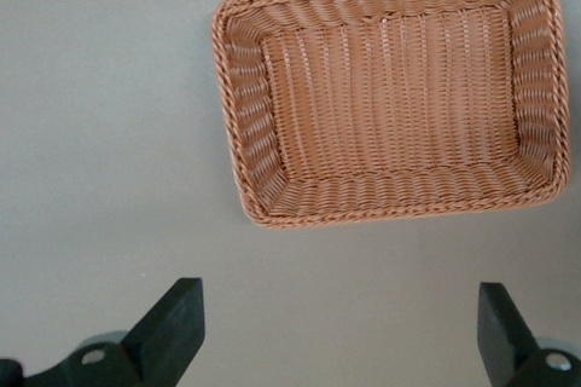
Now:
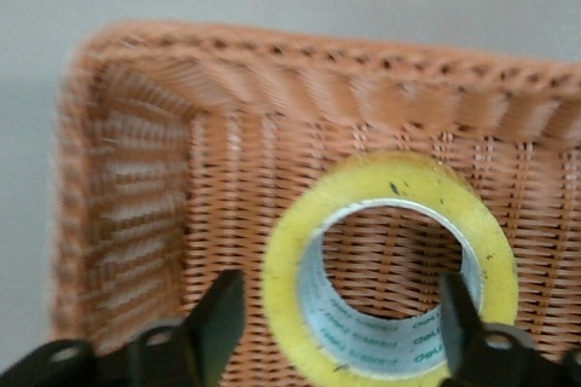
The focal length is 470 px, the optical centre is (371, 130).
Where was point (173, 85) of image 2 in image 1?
[252, 23]
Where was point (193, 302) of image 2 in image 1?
[281, 132]
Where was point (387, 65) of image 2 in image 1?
out of view
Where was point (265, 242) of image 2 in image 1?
[309, 93]
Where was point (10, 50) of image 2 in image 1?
[159, 29]
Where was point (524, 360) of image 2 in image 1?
on the gripper
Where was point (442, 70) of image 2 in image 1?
out of view
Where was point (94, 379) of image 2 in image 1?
on the gripper
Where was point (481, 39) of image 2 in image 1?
out of view
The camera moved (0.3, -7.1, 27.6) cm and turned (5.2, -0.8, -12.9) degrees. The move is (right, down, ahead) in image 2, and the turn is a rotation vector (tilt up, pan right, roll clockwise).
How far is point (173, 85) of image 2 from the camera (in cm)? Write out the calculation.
In image 1: (252, 23)
Lens distortion: small
With the camera's turn undone = (252, 23) rotated by (-5.2, 0.8, 12.9) degrees = (283, 45)
Disparity in x = 283 - 173 = 110 px
Pixels from centre = 283 - 371 = -88 px
Depth = (focal length * move right - pixels from centre * move ahead) / disparity = (470 * 0.3 - (-88) * 27.6) / 110 = (141 - (-2428.8)) / 110 = 2569.8 / 110 = 23.4 cm
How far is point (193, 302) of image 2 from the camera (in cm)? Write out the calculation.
In image 1: (281, 132)
Lens distortion: small
With the camera's turn undone = (281, 132) rotated by (-5.2, 0.8, 12.9) degrees = (285, 155)
Disparity in y = 155 - 302 = -147 px
Pixels from centre = 155 - 130 = 25 px
Depth = (focal length * move down - pixels from centre * move ahead) / disparity = (470 * (-7.1) - 25 * 27.6) / (-147) = (-3337 - 690) / (-147) = -4027 / (-147) = 27.4 cm
